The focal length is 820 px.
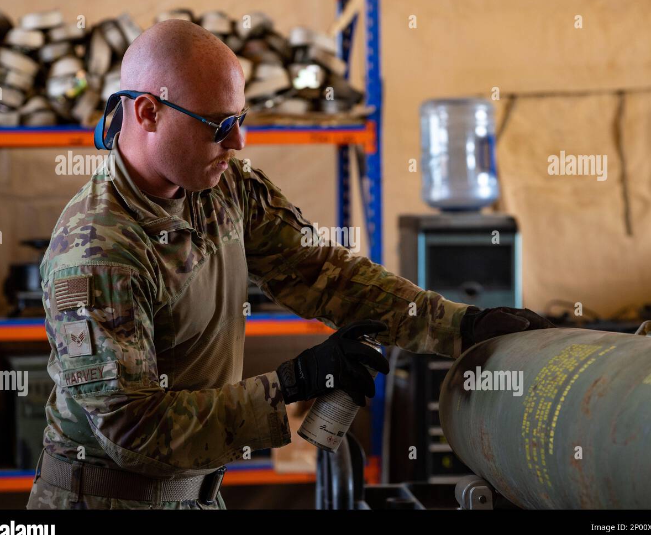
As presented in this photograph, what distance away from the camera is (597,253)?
4499 millimetres

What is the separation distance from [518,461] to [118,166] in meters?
0.87

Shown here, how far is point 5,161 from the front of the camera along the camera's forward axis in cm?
426

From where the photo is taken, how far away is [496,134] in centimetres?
443

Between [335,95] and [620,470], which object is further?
[335,95]

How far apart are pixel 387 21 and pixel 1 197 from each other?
2235 mm

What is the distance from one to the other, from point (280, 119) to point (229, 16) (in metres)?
1.19

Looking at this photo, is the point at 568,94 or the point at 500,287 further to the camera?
the point at 568,94

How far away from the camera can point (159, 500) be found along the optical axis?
1535 millimetres

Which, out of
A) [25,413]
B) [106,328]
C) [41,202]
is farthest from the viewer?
[41,202]

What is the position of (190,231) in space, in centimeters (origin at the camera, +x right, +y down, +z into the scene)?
(-26, -7, 157)

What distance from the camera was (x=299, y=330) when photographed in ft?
11.2

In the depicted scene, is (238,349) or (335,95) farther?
(335,95)

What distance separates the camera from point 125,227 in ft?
4.69

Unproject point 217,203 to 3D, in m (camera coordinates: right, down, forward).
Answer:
(-0.22, -0.13, 1.69)

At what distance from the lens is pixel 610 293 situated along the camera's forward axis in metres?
4.51

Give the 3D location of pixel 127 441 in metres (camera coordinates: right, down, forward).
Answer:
(-0.31, 0.27, 1.29)

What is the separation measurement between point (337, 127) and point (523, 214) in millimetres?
1473

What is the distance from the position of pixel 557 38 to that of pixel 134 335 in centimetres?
376

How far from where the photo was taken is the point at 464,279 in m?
3.50

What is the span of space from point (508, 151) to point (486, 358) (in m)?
3.13

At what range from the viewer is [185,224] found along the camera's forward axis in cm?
154

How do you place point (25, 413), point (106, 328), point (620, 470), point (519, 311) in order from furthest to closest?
1. point (25, 413)
2. point (519, 311)
3. point (106, 328)
4. point (620, 470)
